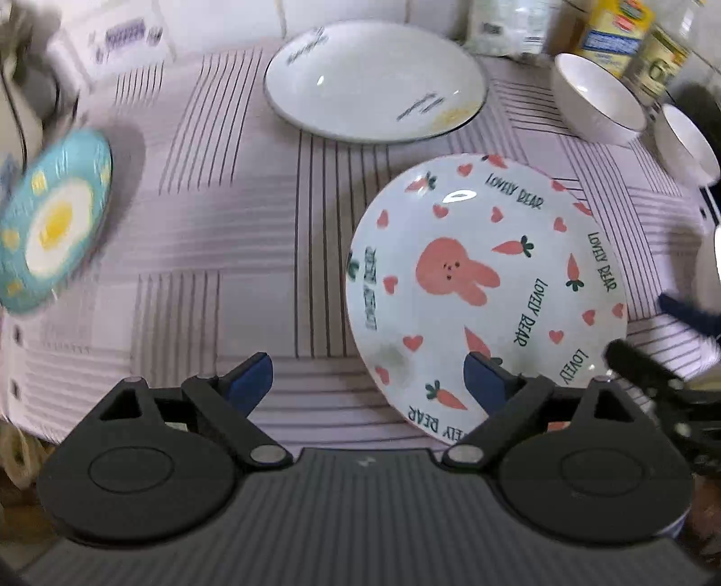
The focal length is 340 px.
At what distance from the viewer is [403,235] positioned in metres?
0.21

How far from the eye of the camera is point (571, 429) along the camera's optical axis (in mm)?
60

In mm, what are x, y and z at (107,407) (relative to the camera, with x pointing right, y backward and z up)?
(-70, -67, -35)

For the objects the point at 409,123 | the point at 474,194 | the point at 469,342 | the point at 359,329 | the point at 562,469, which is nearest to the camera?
the point at 562,469

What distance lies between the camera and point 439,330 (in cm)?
20.3

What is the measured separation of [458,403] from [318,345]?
94mm

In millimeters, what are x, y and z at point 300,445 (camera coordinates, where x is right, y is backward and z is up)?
(-39, -186, -102)

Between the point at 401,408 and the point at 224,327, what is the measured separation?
12.8 cm

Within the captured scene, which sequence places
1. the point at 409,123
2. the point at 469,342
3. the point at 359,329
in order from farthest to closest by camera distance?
the point at 409,123 > the point at 469,342 > the point at 359,329

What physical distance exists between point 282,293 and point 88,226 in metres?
0.21

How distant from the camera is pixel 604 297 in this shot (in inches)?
7.70

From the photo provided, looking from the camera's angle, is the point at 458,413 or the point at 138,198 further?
the point at 138,198

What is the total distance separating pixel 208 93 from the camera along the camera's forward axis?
0.937 feet

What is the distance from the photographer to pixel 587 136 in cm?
25.9

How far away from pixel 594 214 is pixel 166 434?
327 millimetres

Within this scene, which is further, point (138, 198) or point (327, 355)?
point (138, 198)

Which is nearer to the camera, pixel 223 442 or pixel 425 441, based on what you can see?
pixel 223 442

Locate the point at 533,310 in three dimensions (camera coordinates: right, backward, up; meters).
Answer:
(0.116, -0.207, -0.021)

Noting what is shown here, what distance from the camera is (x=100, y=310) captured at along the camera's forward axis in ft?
0.69

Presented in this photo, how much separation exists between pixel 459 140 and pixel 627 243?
0.18 m

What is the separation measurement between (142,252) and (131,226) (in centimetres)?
3.2

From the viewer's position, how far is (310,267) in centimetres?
22.4

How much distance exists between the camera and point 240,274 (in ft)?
0.73
